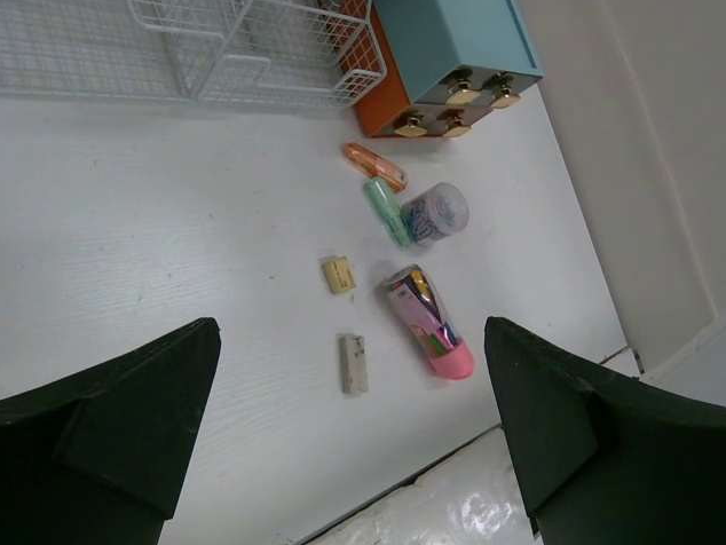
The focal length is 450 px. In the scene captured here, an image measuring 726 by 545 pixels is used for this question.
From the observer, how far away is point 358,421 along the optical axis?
417mm

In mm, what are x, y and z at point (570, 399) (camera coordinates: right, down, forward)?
(41, 25, 87)

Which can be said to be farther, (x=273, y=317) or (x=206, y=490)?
(x=273, y=317)

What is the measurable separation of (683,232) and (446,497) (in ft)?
1.891

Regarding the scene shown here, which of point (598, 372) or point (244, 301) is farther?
point (244, 301)

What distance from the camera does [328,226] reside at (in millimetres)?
458

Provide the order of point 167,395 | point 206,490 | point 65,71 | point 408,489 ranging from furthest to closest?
point 408,489 → point 65,71 → point 206,490 → point 167,395

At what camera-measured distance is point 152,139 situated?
374mm

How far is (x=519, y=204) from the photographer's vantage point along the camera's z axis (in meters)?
0.688

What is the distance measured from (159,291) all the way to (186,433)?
0.246 m

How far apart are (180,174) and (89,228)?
0.086 meters

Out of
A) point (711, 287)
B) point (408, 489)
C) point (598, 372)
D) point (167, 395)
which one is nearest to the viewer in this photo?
point (598, 372)

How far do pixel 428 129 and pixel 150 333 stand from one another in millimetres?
399

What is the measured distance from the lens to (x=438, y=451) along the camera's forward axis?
0.464 metres

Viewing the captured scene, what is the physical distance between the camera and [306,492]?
1.210ft

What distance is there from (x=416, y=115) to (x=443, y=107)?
0.107ft

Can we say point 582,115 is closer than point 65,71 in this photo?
No

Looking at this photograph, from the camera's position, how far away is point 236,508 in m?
0.334

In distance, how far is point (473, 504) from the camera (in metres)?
0.471

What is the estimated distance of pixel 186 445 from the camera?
0.123 metres

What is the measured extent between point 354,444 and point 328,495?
0.049 metres

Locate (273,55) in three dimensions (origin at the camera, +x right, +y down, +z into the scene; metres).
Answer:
(-0.095, -0.229, 0.473)

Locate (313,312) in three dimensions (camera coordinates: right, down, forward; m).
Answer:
(-0.047, 0.037, 0.420)
